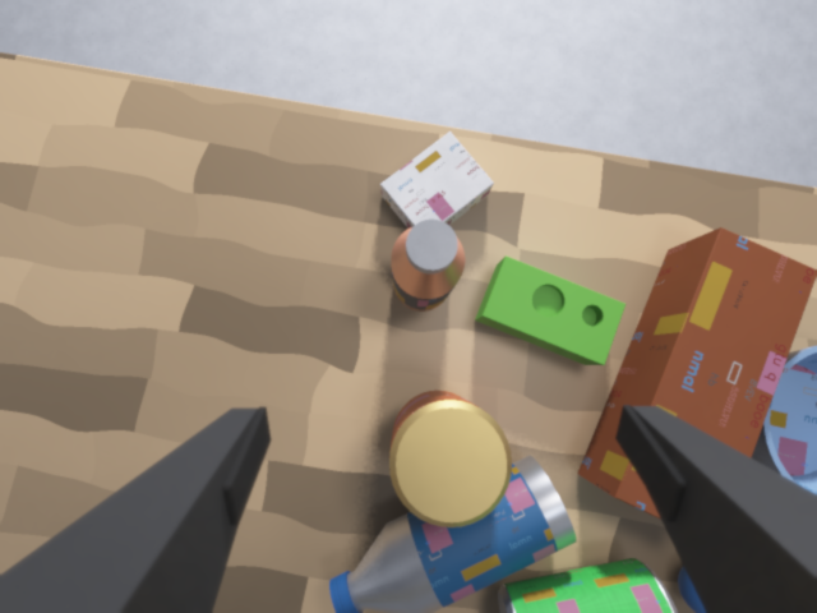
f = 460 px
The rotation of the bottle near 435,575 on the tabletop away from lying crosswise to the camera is 24°.
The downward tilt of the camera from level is 83°.
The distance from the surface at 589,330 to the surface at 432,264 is 6.3 in.
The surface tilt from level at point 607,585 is 67°.
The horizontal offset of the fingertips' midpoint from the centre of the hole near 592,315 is 5.8 in.
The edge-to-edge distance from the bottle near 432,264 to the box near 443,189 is 0.3 in.
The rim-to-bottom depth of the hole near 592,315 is 0.5 in.
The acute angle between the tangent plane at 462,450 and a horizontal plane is 0°.
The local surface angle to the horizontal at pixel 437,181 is 0°.
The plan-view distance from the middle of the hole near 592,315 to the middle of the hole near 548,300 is 1.4 in.
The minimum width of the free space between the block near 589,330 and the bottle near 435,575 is 3.3 in.
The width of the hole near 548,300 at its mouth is 1.0 in.
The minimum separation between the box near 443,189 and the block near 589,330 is 2.1 in.
